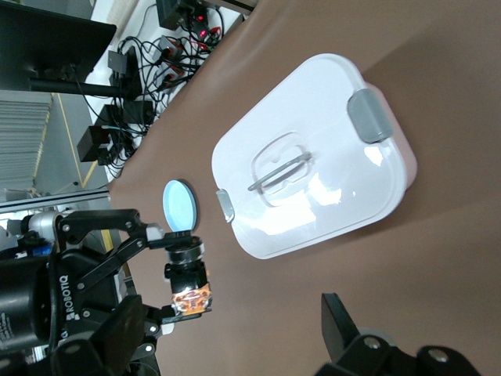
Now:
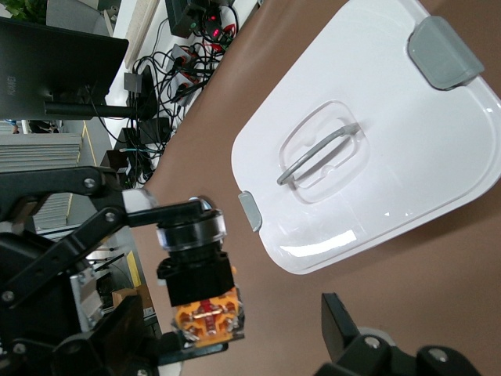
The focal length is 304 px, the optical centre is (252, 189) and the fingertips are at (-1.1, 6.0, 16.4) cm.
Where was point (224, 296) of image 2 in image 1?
[201, 288]
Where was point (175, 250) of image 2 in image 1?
[175, 263]
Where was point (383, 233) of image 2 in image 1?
[322, 235]
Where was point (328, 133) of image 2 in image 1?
[289, 158]
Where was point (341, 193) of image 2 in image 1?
[295, 202]
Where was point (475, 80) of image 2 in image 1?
[386, 140]
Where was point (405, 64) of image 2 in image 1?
[345, 118]
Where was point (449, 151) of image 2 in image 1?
[366, 185]
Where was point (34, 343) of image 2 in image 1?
[94, 310]
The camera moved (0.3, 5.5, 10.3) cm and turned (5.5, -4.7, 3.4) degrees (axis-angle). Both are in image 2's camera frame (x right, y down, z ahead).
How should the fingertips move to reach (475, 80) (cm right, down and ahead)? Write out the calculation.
Same point in image 1: (386, 140)
Lens distortion: small
Corrected for the turn = (386, 140) rotated by (-5.5, 4.7, -3.4) degrees = (413, 159)
Shift in y = 159 - 80 = 79 px
Pixels from centre = 159 - 189 = -30 px
Depth = (focal length * move down - pixels from centre * move ahead) / shift = (304 * 5.5 - (-30) * 10.3) / 79 = (1672 - (-309)) / 79 = 1981 / 79 = 25.1 cm
Right of the camera: about 18.7 cm
Down from the camera: about -9.1 cm
Offset = (right, down, depth) - fingertips = (18.7, -9.1, 25.1) - (-1.1, 6.0, 16.4) = (19.8, -15.1, 8.7) cm
Would closing now pinch that exact spot? no
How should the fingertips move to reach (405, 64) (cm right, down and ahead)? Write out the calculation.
Same point in image 1: (345, 118)
Lens distortion: small
Corrected for the turn = (345, 118) rotated by (-5.5, 4.7, -3.4) degrees = (367, 140)
Shift in y = 140 - 64 = 76 px
Pixels from centre = 140 - 189 = -49 px
Depth = (focal length * move down - pixels from centre * move ahead) / shift = (304 * 5.5 - (-49) * 10.3) / 76 = (1672 - (-504.7)) / 76 = 2176.7 / 76 = 28.6 cm
Right of the camera: about 14.6 cm
Down from the camera: about -11.9 cm
Offset = (right, down, depth) - fingertips = (14.6, -11.9, 28.6) - (-1.1, 6.0, 16.4) = (15.7, -17.9, 12.2) cm
Would closing now pinch that exact spot? no
